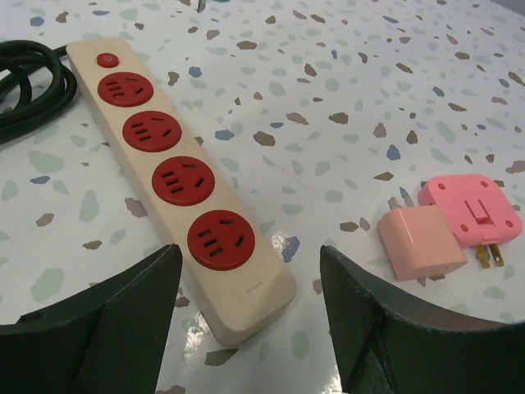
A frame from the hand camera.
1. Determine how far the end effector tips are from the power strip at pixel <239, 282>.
approximately 2.6 cm
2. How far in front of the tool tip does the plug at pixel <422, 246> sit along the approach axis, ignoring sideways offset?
approximately 2.9 cm
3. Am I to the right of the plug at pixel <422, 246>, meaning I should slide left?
nope
